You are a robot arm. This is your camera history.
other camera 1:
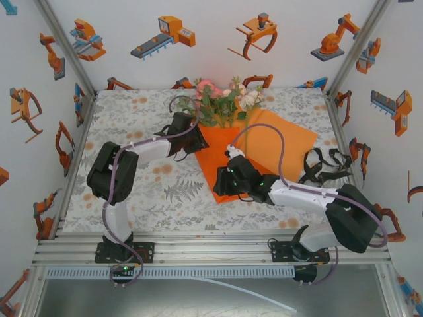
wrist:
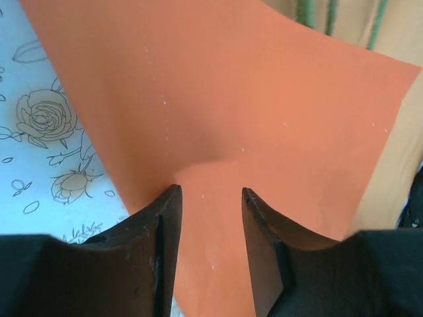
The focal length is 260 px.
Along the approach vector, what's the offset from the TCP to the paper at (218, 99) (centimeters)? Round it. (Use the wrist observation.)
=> about 6 cm
